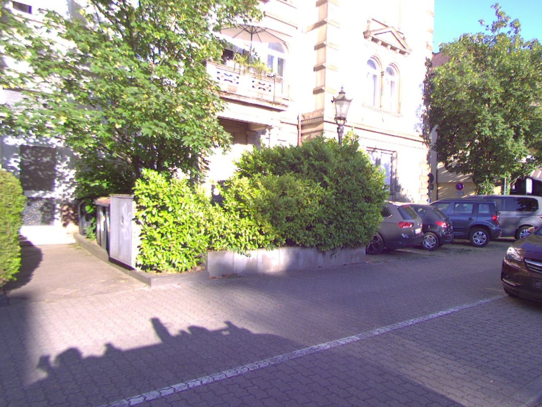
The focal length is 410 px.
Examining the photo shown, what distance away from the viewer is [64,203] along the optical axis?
11.2 m

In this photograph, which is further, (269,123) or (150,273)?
(269,123)

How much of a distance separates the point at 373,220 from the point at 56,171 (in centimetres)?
847

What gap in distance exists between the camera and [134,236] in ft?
22.9

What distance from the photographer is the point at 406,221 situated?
35.1ft

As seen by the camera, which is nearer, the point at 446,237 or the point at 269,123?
the point at 446,237

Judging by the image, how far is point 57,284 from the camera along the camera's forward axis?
258 inches

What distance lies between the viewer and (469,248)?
12718 millimetres

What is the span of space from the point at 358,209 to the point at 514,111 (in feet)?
45.9

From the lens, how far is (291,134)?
57.2ft

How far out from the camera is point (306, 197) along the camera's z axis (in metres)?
8.30

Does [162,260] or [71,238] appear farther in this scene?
[71,238]

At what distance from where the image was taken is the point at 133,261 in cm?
699

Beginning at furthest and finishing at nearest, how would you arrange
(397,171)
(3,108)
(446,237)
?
(397,171)
(446,237)
(3,108)

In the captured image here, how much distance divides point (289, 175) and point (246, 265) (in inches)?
73.1

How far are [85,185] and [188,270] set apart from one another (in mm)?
4708

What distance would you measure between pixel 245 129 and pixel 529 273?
12086mm

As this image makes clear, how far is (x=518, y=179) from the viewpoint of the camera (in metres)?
26.2

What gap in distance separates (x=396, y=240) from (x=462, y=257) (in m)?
1.83

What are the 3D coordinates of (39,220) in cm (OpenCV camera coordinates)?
(-597, 42, 1114)

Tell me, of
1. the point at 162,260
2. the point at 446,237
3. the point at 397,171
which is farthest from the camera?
the point at 397,171

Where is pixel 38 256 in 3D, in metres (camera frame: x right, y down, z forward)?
(-4.83, 1.07, 8.96)

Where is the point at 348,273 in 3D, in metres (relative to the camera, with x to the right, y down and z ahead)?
(1.50, 1.30, 7.86)
